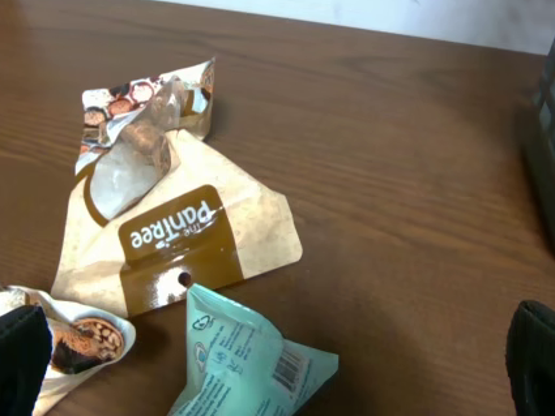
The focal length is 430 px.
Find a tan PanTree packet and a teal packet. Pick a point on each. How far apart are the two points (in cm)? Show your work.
Tan PanTree packet: pixel (178, 222), depth ≈ 26.3 cm
Teal packet: pixel (256, 374), depth ≈ 18.4 cm
Gap in the image plane ≈ 7.6 cm
Depth gap = 26.3 - 18.4 = 7.9 cm
Straight-line distance = √(gap in the image plane² + depth gap²) = √(7.6² + 7.9²) = 11.0 cm
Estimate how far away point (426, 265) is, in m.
0.281
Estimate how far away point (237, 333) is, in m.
0.202
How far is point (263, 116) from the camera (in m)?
0.402
